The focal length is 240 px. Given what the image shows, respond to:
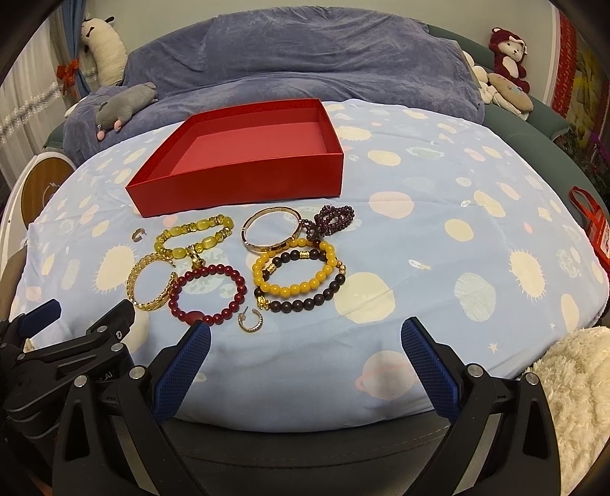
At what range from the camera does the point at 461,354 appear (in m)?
0.135

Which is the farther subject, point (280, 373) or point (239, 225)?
point (239, 225)

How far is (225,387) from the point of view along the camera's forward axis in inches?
5.19

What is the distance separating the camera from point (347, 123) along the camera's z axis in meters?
0.381

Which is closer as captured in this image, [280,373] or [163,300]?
[280,373]

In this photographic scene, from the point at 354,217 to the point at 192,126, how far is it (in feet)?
1.163

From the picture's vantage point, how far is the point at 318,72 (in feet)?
3.202

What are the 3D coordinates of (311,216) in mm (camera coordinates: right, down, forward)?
(5, -38, 225)

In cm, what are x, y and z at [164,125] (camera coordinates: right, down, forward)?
(-62.2, -57.8, 78.4)

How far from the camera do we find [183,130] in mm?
324

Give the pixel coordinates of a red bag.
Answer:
(589, 221)

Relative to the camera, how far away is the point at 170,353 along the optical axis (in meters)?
0.079

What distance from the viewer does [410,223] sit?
0.706ft

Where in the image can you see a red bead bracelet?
(208, 294)

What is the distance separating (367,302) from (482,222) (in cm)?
18.1

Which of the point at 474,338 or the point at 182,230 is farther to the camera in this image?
the point at 182,230

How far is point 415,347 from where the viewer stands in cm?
9.7

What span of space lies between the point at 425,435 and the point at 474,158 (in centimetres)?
42.3

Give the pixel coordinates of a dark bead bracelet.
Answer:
[305, 294]

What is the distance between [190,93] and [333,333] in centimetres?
138.4

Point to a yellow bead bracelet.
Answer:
(296, 269)

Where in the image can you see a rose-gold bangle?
[273, 229]

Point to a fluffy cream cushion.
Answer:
[572, 382]
